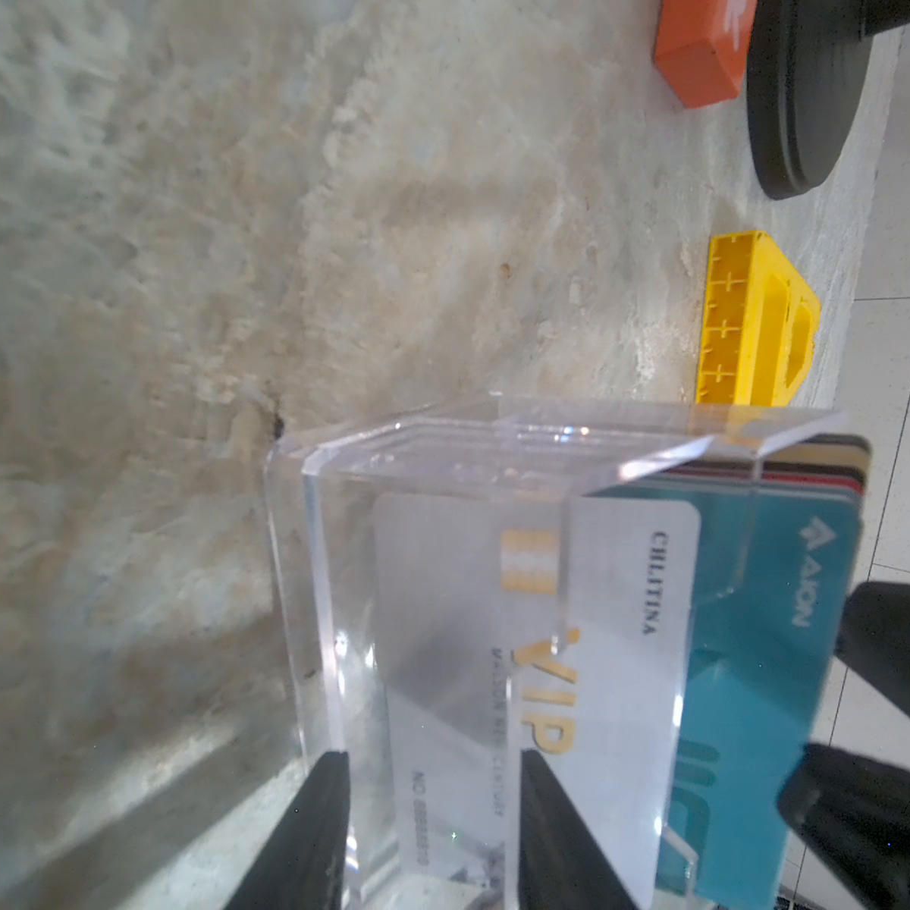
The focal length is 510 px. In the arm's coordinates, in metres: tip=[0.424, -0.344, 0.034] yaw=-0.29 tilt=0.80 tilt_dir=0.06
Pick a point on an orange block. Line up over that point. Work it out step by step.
Orange block: pixel (702, 42)
Going straight down, the gripper lands at: (390, 746)
Offset right in the image ≈ 0.114 m
Offset up in the image ≈ 0.151 m
Image right, in the arm's axes = (cos(yaw), sin(yaw)) = (cos(-0.29), sin(-0.29)) = (0.958, -0.286)
Image up, in the arm's axes = (-sin(yaw), cos(yaw)) = (0.286, 0.958)
Move = offset right × image right + offset up × image up = 0.114 × (0.958, -0.286) + 0.151 × (0.286, 0.958) = (0.152, 0.112) m
Goal = tip + move = (0.424, -0.344) + (0.152, 0.112) = (0.576, -0.232) m
Distance to move = √(0.152² + 0.112²) = 0.189 m
Lined up to begin with (within 0.02 m)? 0.189 ≥ 0.02, so no
